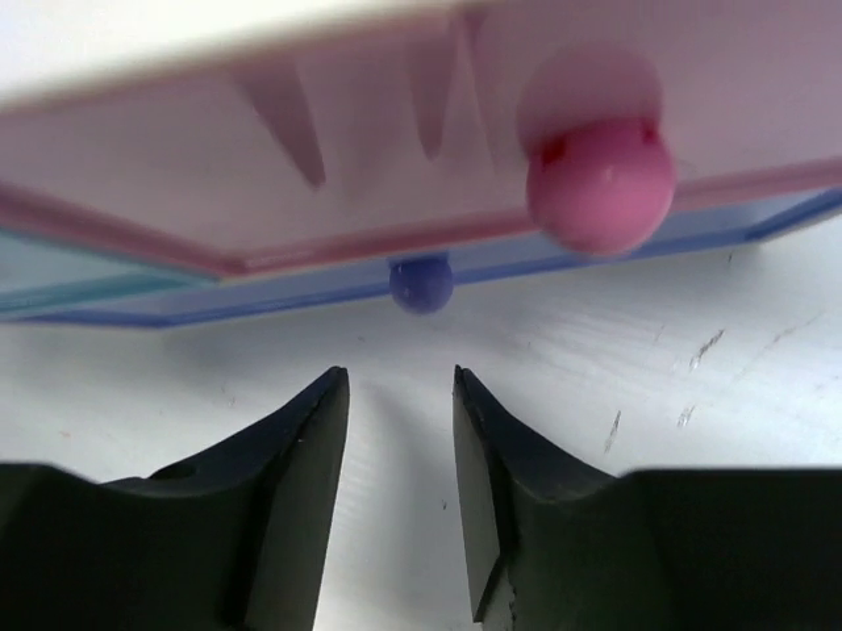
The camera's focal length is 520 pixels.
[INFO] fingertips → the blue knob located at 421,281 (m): 0.030
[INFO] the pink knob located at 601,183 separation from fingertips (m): 0.097
